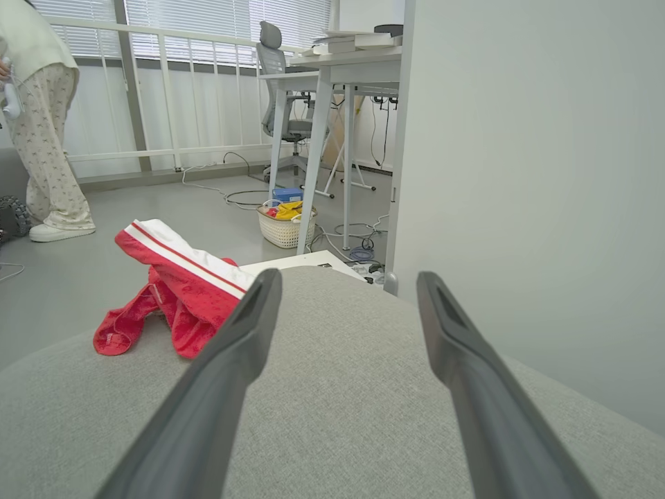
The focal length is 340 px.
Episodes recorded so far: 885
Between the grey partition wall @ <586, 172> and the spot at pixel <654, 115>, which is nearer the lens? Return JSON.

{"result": "spot at pixel <654, 115>"}

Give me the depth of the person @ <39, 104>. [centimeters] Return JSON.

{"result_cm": 148.0}

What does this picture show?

It shows a gripper's view of a grey surface and a red and white cloth in an office-like room, with a desk, a chair and a partly visible person in the background.

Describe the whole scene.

A gripper's two grey fingers reach over a grey fabric-like surface, with a red and white piece of cloth lying to the left. Behind it is a room with a grey floor, a white desk, a grey office chair, a basket and some cables. A person in patterned trousers stands at the far left, and a plain pale panel fills the right side.

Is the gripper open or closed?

The gripper is open.

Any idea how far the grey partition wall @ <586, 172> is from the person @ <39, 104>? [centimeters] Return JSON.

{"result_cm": 202.8}

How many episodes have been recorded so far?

885 episodes have been recorded so far.

